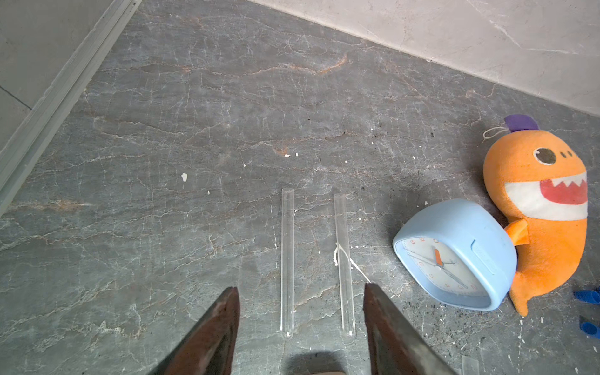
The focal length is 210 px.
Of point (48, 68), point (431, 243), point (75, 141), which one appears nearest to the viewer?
point (431, 243)

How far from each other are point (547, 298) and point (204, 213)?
0.48m

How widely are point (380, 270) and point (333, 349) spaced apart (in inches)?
3.87

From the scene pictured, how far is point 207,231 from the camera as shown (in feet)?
0.81

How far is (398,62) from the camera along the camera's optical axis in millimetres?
402

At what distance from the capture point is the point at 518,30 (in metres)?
0.38

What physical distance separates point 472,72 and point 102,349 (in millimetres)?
697

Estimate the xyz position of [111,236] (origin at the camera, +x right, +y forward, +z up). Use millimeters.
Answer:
(-198, 228, -47)

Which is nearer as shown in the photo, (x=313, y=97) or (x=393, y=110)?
(x=313, y=97)

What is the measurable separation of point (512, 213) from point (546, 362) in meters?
0.18

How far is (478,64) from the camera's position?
0.44 meters

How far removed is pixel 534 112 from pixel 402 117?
0.33 metres

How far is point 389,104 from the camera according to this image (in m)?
0.36

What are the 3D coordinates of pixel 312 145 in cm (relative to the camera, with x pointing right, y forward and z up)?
(1.8, 30.9, 5.8)

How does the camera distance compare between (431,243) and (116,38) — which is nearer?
(431,243)

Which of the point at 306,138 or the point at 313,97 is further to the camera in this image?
the point at 313,97

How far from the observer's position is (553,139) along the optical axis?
27.6cm

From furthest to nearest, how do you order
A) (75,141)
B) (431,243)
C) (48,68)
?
1. (48,68)
2. (75,141)
3. (431,243)

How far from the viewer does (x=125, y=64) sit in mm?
293

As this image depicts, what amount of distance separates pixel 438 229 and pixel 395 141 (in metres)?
0.17

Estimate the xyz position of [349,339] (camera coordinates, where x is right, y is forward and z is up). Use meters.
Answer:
(0.055, 0.241, -0.156)

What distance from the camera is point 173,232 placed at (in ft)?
0.79

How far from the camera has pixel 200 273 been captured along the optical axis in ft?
0.77
